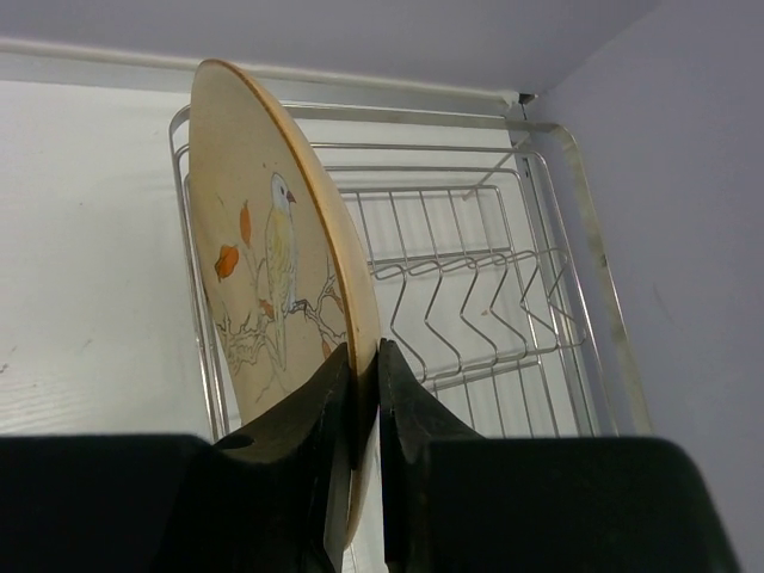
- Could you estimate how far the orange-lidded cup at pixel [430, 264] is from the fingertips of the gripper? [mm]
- no orange-lidded cup in this image
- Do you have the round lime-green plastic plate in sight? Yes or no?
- no
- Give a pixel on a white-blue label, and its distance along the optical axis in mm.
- white-blue label not found
- How far forward must the end effector still travel before its fingertips draw level with the cream bird plate at pixel [269, 275]? [mm]
- 56 mm
- Point to a rack.
- [476, 275]
